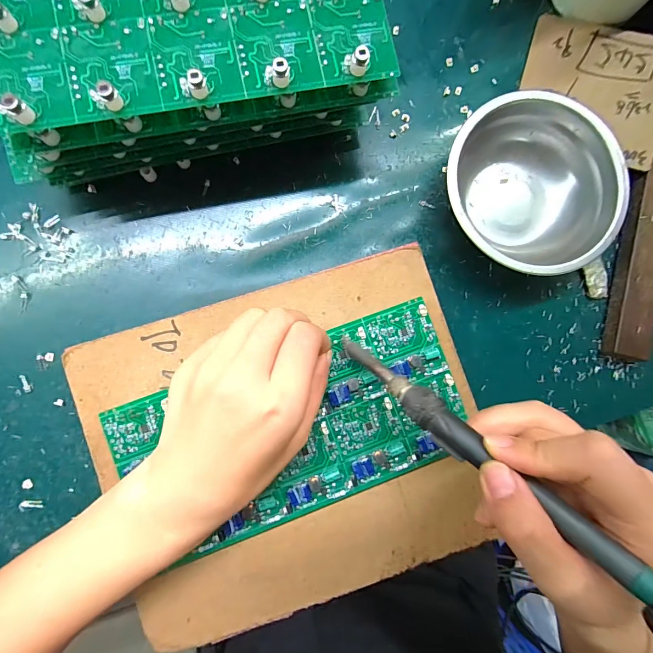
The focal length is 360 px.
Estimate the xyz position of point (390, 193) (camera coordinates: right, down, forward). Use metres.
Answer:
(0.051, -0.105, 0.283)

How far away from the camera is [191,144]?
0.786 ft

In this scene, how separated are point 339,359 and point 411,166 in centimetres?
16.6

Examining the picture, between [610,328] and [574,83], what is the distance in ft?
0.66

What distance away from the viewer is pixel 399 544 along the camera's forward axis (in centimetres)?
24.9

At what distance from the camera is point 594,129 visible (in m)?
0.26

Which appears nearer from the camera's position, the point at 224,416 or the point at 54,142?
the point at 224,416

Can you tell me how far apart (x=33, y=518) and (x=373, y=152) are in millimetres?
365

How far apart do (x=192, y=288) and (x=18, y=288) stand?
0.12 metres

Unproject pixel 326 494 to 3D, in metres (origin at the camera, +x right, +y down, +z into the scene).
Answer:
(0.000, 0.110, 0.235)

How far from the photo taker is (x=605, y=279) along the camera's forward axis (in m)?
0.29

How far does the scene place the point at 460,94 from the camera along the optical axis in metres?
0.29

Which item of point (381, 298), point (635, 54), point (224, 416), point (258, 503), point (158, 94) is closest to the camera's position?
point (224, 416)

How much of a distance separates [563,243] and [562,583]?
222 millimetres

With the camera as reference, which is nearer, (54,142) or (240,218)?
(54,142)

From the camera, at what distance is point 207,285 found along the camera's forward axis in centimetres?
26.8

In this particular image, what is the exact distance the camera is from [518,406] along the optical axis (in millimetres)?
190

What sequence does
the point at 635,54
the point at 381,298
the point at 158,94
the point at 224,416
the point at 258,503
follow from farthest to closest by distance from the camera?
the point at 635,54
the point at 381,298
the point at 258,503
the point at 158,94
the point at 224,416

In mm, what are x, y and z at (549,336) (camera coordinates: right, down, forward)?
(177, 8, 286)

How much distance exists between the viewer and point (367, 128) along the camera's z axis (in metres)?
0.28

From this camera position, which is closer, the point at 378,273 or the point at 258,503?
the point at 258,503

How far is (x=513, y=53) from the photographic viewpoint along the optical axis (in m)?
0.30

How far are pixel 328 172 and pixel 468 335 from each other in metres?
0.17
